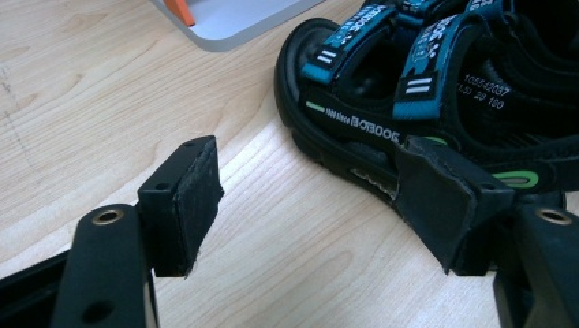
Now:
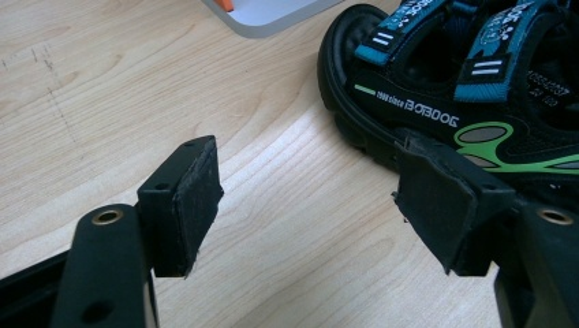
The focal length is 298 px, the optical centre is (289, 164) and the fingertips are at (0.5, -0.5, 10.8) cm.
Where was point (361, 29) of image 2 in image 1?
[315, 43]
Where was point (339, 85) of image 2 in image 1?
[293, 102]
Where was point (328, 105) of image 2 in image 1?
[285, 121]
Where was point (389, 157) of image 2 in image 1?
[346, 170]
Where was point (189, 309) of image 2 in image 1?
out of view
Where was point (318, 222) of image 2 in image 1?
[277, 238]
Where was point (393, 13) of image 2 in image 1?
[338, 29]
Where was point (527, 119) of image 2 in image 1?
[458, 135]
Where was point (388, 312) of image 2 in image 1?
[347, 325]
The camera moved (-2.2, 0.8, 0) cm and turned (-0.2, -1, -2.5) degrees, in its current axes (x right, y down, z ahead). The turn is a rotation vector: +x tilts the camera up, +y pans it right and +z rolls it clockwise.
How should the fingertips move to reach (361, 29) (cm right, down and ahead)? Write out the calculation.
Same point in image 1: (315, 43)
Lens distortion: small
With the camera's turn undone = (315, 43) rotated by (0.2, 1, 2.5) degrees = (326, 43)
Parallax in x = 326 − 361 = -35 px
Pixels from centre = 326 − 289 = 37 px
Depth = (focal length × move right − pixels from centre × move ahead) ÷ parallax = (298 × (-2.2) − 37 × 0) ÷ (-35) = (-655.6 − 0) ÷ (-35) = -655.6 ÷ (-35) = 18.7 cm
Right of the camera = (x − centre x) × depth ÷ focal length = (361 − 289) × 18.7 ÷ 298 = 4.5 cm
Down from the camera = (y − centre y) × depth ÷ focal length = (29 − 164) × 18.7 ÷ 298 = -8.5 cm
From the fingertips = (right, down, depth) − fingertips = (4.5, -8.5, 18.7) − (0.5, -0.5, 10.8) = (4.0, -8.0, 7.9) cm
Between the fingers? no
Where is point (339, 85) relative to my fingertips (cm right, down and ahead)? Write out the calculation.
Same point in image 1: (293, 102)
Lens distortion: small
With the camera's turn undone = (293, 102) rotated by (0.2, 1, 2.5) degrees = (301, 101)
Parallax in x = 301 − 339 = -38 px
Pixels from centre = 301 − 289 = 12 px
Depth = (focal length × move right − pixels from centre × move ahead) ÷ parallax = (298 × (-2.2) − 12 × 0) ÷ (-38) = (-655.6 − 0) ÷ (-38) = -655.6 ÷ (-38) = 17.3 cm
Right of the camera = (x − centre x) × depth ÷ focal length = (339 − 289) × 17.3 ÷ 298 = 2.9 cm
Down from the camera = (y − centre y) × depth ÷ focal length = (85 − 164) × 17.3 ÷ 298 = -4.6 cm
From the fingertips = (right, down, depth) − fingertips = (2.9, -4.6, 17.3) − (0.5, -0.5, 10.8) = (2.4, -4.1, 6.5) cm
Between the fingers? no
